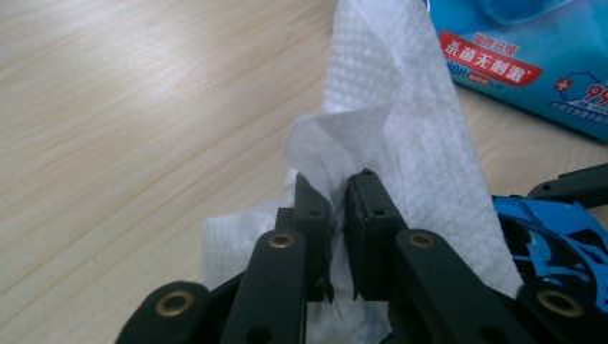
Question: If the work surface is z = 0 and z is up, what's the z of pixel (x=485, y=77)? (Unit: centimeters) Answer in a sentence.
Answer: Pixel (x=485, y=77) is 1.9 cm above the work surface.

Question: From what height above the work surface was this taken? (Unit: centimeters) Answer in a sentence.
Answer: The lens's height over the work surface is 13.8 cm.

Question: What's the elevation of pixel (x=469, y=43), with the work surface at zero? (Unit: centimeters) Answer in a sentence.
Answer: Pixel (x=469, y=43) is 2.8 cm above the work surface.

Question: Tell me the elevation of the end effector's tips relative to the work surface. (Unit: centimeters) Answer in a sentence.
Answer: To bring its tips level with the work surface, the hand must descend 3.9 cm.

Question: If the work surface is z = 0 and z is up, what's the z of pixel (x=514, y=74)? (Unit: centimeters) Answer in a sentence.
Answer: Relative to the work surface, the height of pixel (x=514, y=74) is 2.6 cm.

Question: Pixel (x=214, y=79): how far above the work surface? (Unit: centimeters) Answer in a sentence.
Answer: Pixel (x=214, y=79) is 0.0 cm above the work surface.

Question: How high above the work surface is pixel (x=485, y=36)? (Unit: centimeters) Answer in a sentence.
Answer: Pixel (x=485, y=36) is 3.3 cm above the work surface.

